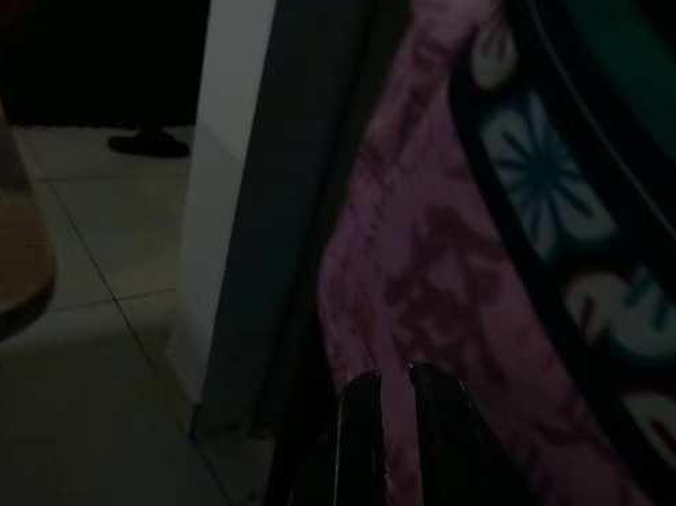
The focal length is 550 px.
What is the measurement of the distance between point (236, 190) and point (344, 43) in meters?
0.224

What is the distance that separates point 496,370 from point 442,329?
0.018 m

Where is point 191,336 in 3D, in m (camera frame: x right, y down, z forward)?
(-0.238, 0.137, 0.893)

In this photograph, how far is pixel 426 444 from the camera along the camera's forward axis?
0.080 metres

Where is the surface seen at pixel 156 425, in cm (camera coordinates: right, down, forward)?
(-31.1, 29.7, 93.4)

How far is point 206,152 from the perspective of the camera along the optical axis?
2.457 ft

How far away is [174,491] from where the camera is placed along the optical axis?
860 mm

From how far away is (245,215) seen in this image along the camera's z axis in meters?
0.739

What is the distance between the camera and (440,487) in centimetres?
7.2

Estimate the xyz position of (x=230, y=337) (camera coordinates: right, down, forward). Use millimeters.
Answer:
(-168, 134, 858)

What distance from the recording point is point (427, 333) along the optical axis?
136 millimetres

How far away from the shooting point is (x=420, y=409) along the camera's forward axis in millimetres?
89

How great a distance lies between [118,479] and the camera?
2.803 ft

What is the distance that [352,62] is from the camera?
67.3 centimetres

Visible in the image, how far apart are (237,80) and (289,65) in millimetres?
66

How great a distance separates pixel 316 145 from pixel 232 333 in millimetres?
328

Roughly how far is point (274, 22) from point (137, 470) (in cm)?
70.5

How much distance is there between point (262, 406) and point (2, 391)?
43.1 cm
